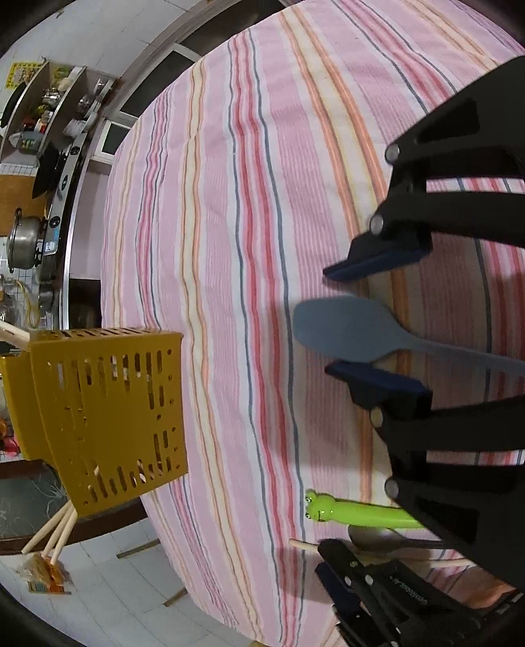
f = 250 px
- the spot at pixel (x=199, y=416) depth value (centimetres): 19
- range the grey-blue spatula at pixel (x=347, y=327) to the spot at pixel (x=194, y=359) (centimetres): 12
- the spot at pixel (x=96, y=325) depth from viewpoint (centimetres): 84
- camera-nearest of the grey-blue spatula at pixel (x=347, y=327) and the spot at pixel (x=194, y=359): grey-blue spatula at pixel (x=347, y=327)
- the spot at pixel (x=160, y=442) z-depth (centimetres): 19
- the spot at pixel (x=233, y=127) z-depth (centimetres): 16
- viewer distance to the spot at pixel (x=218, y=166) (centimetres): 17
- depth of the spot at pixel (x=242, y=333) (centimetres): 16
